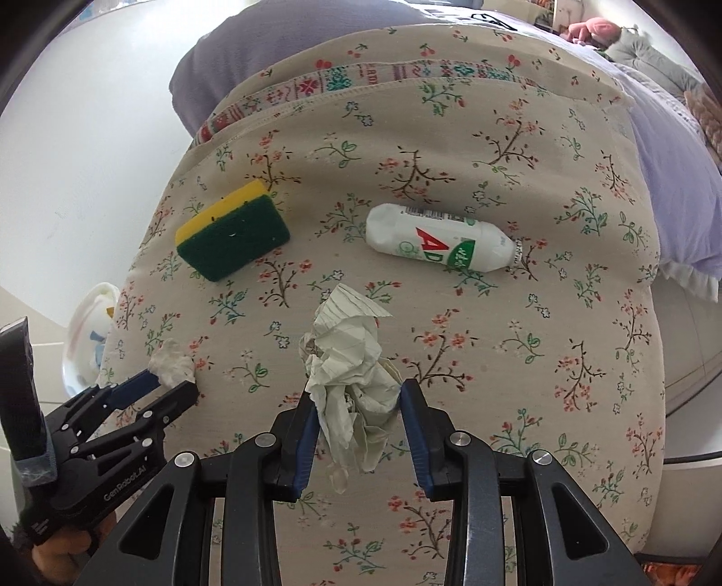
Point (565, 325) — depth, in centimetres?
17.8
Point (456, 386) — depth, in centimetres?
17.4
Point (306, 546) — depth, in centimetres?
14.0
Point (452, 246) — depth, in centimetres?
18.2
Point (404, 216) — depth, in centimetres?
18.9
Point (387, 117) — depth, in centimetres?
15.7
